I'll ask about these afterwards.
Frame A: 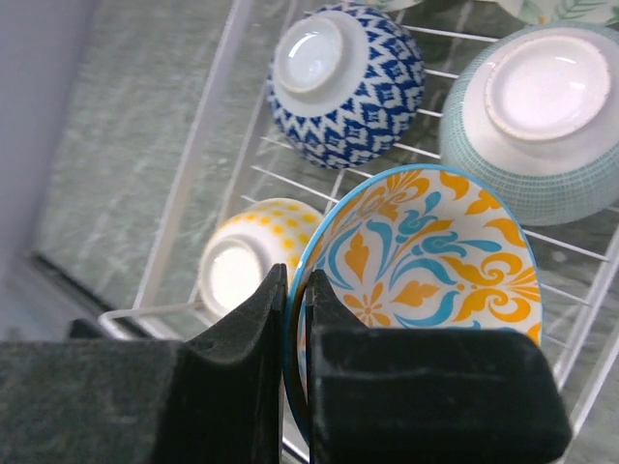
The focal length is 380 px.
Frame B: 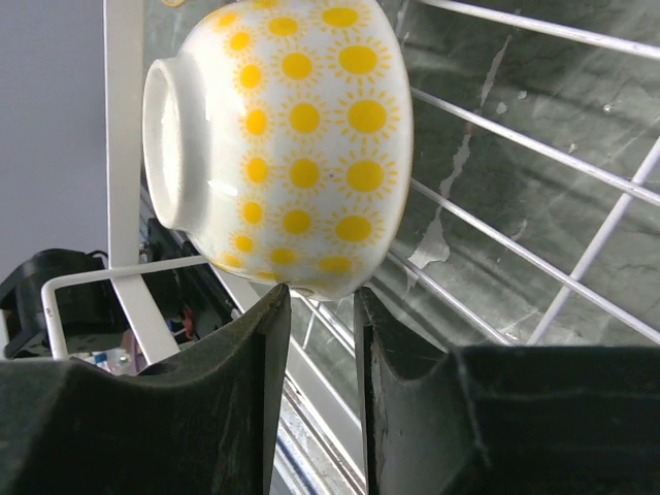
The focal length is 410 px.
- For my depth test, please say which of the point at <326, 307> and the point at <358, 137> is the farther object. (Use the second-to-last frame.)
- The point at <358, 137> is more distant.
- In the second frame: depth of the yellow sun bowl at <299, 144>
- 10.7 cm.
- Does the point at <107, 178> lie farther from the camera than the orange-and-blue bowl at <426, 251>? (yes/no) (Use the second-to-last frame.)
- yes
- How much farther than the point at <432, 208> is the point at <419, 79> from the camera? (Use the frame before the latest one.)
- 8.2 cm.
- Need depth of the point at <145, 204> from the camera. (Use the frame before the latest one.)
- Around 44.4 cm.
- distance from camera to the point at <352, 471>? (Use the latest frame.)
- It's roughly 25.4 cm from the lens.
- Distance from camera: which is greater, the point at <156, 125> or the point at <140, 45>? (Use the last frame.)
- I think the point at <140, 45>.
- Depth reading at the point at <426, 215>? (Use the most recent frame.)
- Maybe 18.6 cm.
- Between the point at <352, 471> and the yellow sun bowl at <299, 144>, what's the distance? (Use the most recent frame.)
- Best guess: 22.5 cm.
